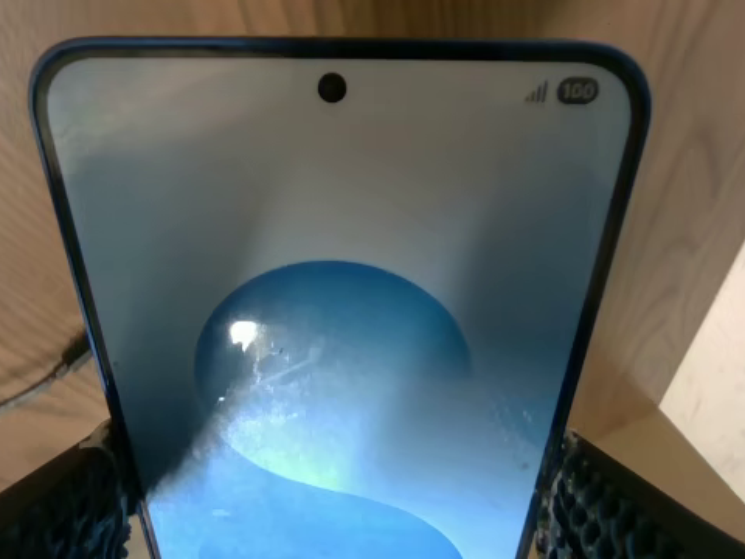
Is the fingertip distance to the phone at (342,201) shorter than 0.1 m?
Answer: Yep.
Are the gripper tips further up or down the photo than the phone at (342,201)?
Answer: Down.
